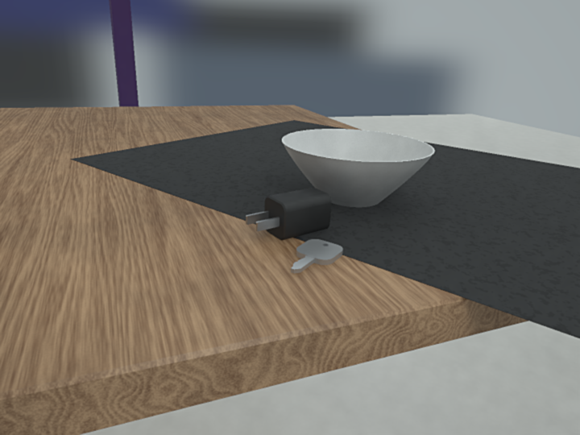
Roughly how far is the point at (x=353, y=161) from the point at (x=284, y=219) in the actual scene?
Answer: 68mm
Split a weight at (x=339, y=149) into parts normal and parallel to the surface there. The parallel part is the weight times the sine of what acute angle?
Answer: 52°
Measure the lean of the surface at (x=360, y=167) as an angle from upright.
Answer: 31°
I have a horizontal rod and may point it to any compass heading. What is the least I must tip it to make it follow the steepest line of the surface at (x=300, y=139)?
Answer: 58°
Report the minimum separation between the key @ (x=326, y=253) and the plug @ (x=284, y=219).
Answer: 11mm
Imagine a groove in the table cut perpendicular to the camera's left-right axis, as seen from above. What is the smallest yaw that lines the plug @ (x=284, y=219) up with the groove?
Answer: 53°
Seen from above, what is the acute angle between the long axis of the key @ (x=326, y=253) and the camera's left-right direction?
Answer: 57°
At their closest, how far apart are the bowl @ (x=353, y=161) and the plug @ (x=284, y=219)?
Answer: 18mm
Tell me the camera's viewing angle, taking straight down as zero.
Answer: 68°
